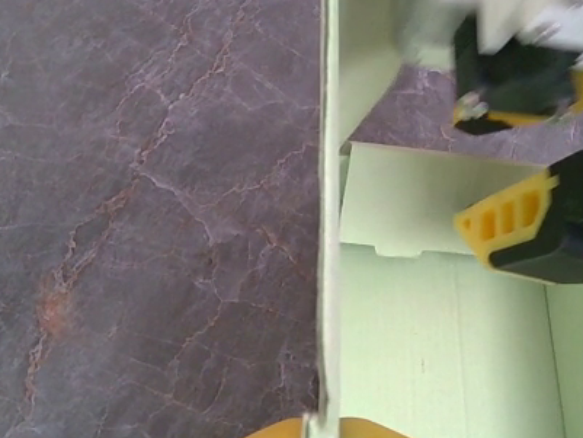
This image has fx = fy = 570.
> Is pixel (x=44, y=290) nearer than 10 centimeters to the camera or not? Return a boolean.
false
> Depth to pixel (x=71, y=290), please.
20.6 centimeters
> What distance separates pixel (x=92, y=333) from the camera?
20.3 centimeters
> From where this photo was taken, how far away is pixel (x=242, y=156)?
24.5 centimeters
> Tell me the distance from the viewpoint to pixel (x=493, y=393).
23.3 centimeters
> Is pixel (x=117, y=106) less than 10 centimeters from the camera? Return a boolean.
false
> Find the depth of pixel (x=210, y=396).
20.7 centimeters
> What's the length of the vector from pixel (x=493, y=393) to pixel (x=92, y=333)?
16.1 centimeters
